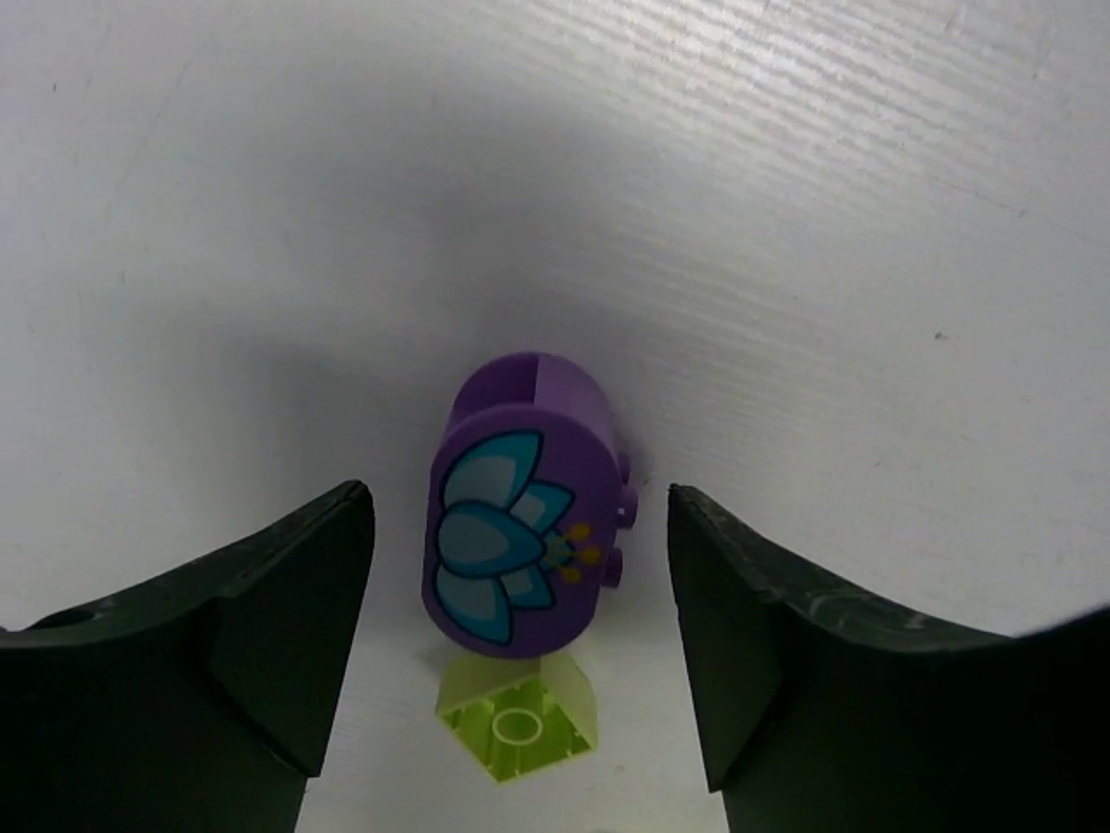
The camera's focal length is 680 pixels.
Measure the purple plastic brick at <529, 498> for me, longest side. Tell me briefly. The object referred to as the purple plastic brick at <529, 498> is roughly 69 millimeters long.
